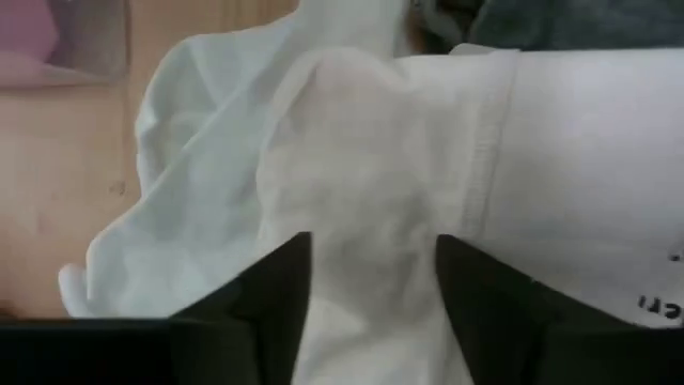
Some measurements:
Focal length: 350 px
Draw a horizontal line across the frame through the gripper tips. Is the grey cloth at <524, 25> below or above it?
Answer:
Above
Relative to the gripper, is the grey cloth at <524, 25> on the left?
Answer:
No
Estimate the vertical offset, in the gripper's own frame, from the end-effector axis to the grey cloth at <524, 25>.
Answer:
Up by 7.0 cm
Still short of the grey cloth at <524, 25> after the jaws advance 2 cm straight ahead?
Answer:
Yes
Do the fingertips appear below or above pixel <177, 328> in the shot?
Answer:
Above
